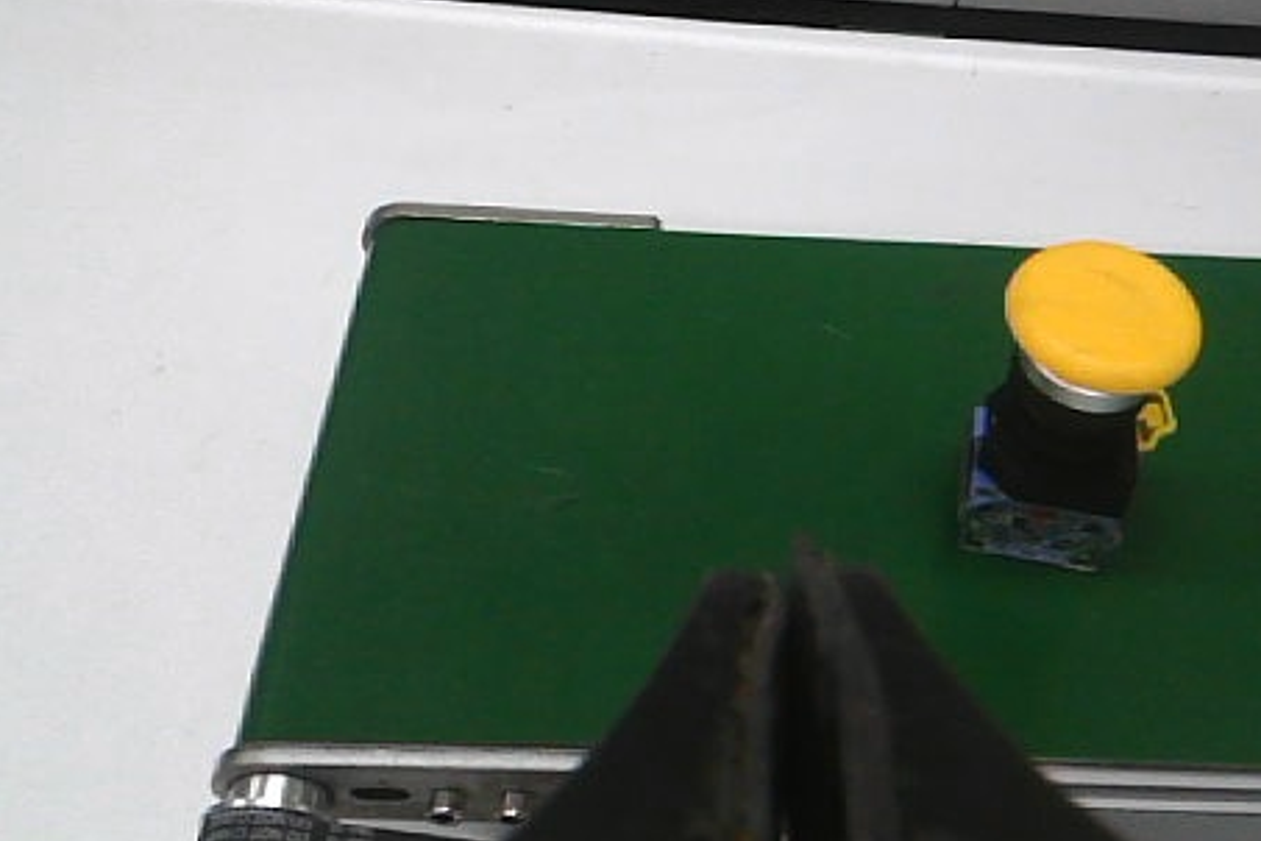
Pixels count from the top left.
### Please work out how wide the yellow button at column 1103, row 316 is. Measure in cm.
4 centimetres

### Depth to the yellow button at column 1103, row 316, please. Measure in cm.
27 centimetres

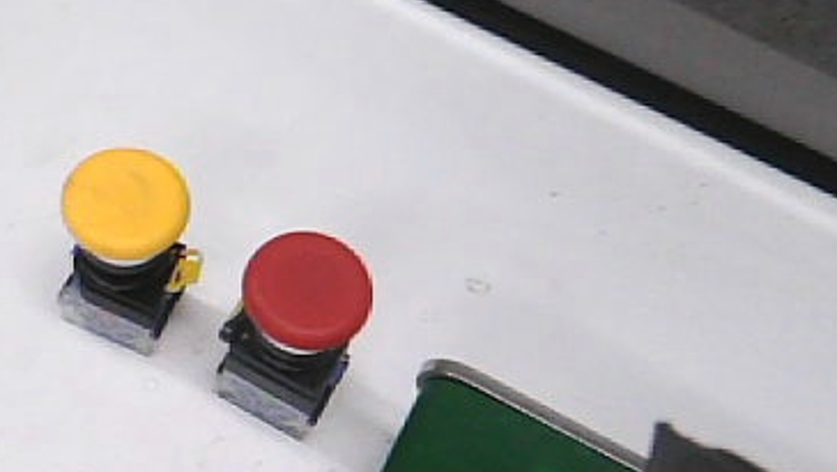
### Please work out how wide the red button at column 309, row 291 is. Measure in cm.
4 centimetres

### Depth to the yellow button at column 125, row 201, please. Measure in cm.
33 centimetres

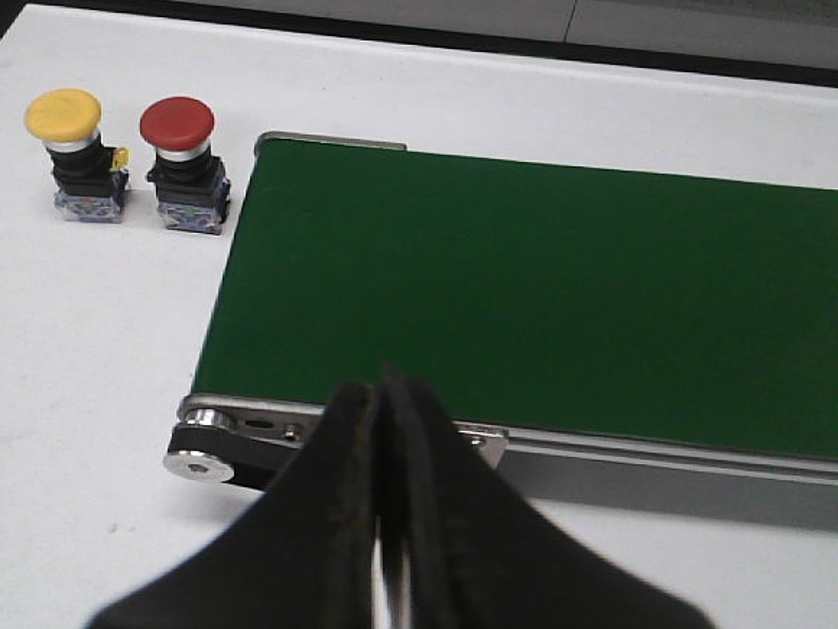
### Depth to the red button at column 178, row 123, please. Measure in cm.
37 centimetres

